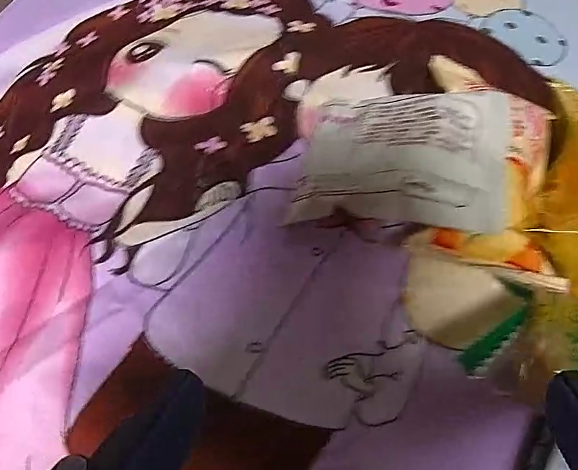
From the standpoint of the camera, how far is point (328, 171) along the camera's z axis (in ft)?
0.52

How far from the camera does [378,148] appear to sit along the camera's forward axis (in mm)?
151

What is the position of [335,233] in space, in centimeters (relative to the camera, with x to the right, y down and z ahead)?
(1.8, 0.0, 17.4)

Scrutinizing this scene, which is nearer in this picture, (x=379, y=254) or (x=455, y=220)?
(x=455, y=220)

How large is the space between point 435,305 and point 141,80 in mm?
171

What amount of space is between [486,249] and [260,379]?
0.308 feet

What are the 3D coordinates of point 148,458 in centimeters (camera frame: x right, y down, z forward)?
(-3.1, 4.5, 8.1)

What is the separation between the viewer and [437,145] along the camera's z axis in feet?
0.46

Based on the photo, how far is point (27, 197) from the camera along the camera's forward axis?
7.15 inches

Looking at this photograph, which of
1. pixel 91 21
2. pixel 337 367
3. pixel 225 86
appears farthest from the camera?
pixel 91 21

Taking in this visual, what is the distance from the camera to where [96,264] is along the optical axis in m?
0.17

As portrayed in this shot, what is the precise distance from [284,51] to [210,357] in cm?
14.7

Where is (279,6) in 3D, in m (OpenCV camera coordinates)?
(-0.010, -0.130, 0.231)

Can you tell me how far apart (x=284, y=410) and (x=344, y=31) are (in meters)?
0.19

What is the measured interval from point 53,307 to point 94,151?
7.3 cm

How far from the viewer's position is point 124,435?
0.08 meters

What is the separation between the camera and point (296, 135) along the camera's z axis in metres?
0.19

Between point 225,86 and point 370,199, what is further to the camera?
point 225,86

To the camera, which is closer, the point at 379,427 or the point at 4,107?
the point at 379,427

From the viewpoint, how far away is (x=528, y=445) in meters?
0.14

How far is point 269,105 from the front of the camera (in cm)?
19.7

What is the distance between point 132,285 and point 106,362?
0.104 ft

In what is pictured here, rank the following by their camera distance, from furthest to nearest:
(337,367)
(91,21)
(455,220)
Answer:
(91,21)
(337,367)
(455,220)
